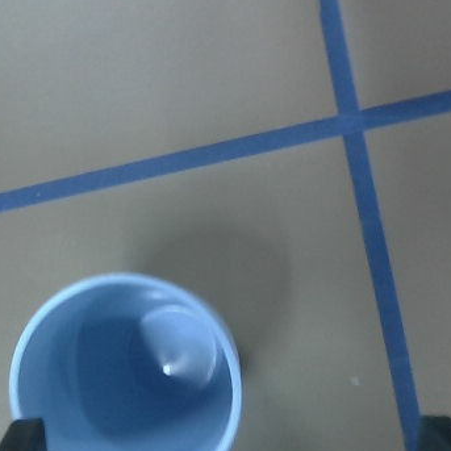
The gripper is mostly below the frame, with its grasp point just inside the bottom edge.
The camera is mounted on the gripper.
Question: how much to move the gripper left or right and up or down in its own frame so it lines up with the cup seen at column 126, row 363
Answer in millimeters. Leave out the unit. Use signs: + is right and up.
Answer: (-43, -27)

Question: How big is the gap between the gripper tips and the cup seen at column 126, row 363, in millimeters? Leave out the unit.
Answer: 147

